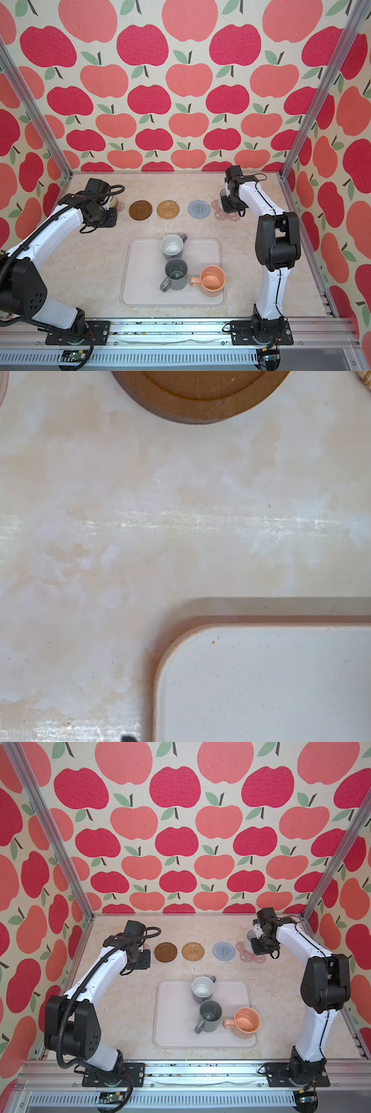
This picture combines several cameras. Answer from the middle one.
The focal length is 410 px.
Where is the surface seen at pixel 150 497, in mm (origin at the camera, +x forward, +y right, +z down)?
(228, -20, -31)

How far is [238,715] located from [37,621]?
0.124 meters

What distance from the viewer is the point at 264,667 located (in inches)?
10.23

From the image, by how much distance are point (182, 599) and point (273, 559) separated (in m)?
0.055

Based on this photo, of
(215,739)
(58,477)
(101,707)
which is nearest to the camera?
(58,477)

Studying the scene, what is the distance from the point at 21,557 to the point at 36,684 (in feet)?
0.222

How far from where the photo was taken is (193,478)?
235mm

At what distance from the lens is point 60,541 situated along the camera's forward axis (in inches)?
8.44

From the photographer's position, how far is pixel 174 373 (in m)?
0.215

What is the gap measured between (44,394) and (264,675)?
191mm

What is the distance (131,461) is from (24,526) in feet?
0.220

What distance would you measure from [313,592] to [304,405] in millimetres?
98

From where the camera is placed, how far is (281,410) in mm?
246

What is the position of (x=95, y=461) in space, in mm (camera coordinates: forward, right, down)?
(215, -49, -48)

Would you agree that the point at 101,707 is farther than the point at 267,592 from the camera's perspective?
No

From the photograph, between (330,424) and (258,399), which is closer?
(258,399)

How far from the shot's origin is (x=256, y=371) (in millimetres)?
229

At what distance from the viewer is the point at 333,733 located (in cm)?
27.9

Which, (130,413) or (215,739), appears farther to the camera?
(215,739)

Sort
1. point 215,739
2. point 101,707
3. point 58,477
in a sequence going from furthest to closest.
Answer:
point 215,739 > point 101,707 > point 58,477

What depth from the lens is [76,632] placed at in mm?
224

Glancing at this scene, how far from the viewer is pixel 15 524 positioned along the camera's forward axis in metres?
0.205

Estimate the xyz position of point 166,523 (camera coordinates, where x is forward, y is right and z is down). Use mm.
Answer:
(233, -12, -17)
